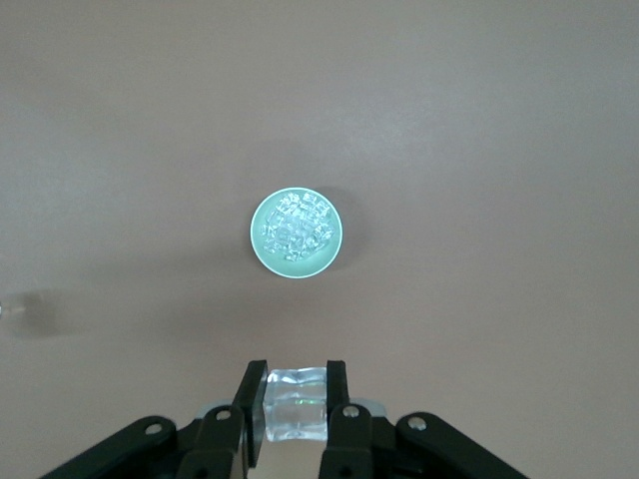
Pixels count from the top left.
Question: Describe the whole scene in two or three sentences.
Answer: A small, round, pale green bowl filled with little clear pieces sits on a plain greyish-beige surface. At the bottom of the view, two black gripper fingers have a clear, shiny block between them. Part of another small object and its shadow can be seen at the left edge.

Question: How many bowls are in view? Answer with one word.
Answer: One

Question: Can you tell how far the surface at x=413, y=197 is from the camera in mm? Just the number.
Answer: 602

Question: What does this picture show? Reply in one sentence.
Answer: A black gripper with a clear block between its fingers is near a small pale green bowl of clear pieces on a plain greyish surface.

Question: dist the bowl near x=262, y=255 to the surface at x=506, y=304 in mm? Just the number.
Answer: 402

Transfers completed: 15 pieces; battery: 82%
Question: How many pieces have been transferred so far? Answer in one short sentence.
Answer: 15 pieces have been transferred so far.

